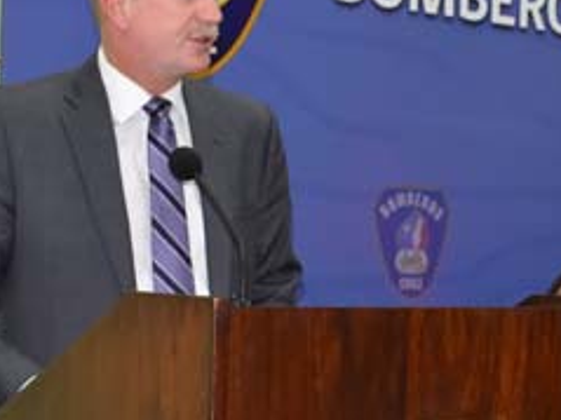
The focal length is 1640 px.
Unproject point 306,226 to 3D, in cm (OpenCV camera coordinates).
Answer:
(6, 4, 410)

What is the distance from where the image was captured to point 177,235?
2.21 meters

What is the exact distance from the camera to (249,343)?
1.44m

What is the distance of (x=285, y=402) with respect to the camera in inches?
57.0

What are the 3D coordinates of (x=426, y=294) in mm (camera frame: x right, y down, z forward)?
(386, 225, 4348)

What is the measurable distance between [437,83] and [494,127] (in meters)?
0.24

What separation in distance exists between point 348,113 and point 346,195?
21 cm

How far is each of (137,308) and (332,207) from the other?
2.61 meters

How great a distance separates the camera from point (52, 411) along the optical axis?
172cm

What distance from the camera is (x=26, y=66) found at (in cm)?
363

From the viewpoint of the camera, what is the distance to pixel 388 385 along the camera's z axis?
4.93 feet

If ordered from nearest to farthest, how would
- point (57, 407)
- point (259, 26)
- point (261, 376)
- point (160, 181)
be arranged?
point (261, 376) → point (57, 407) → point (160, 181) → point (259, 26)

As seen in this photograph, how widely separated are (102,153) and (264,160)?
26 centimetres

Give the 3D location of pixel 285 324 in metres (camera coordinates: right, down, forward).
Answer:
(0.00, 0.10, 1.45)

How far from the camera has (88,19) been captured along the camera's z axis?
12.2 feet

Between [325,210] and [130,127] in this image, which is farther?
[325,210]

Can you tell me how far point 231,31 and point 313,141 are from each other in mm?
362

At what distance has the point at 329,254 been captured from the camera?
13.6ft

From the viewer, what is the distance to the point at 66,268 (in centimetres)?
219

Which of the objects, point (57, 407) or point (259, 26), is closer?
point (57, 407)

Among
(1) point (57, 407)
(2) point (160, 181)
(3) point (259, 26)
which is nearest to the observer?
(1) point (57, 407)

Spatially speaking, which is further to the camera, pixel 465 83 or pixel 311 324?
pixel 465 83

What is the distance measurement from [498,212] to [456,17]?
0.55 meters
